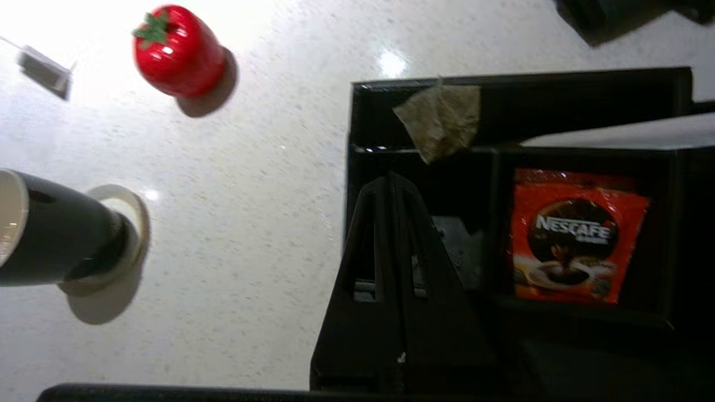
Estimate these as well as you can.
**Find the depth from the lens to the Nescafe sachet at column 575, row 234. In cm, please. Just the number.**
19.8

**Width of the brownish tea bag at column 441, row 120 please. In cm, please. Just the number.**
4.0

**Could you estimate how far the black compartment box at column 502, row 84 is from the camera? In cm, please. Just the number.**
18.3

